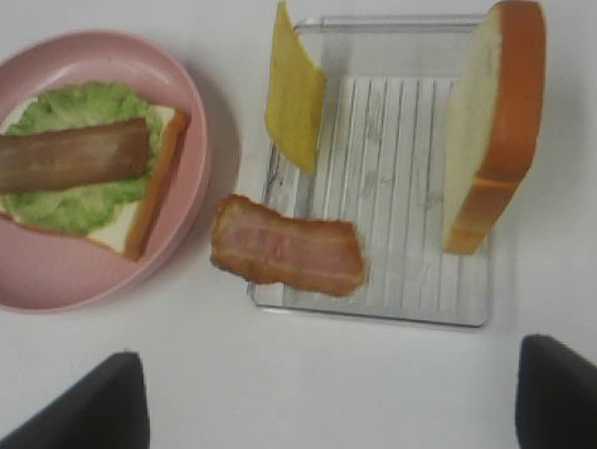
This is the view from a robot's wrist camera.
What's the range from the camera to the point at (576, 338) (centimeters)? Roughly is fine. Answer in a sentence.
The point at (576, 338) lies at roughly 36 cm from the camera.

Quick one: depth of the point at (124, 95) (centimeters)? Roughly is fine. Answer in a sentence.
The photo places the point at (124, 95) at a depth of 44 cm.

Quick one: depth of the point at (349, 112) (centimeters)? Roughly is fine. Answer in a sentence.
Looking through the camera, the point at (349, 112) is about 43 cm away.

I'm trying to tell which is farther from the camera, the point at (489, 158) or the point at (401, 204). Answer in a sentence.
Comparing the point at (489, 158) with the point at (401, 204), the object at greater depth is the point at (401, 204).

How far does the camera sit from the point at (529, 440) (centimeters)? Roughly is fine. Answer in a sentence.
The estimated depth of the point at (529, 440) from the camera is 11 cm.

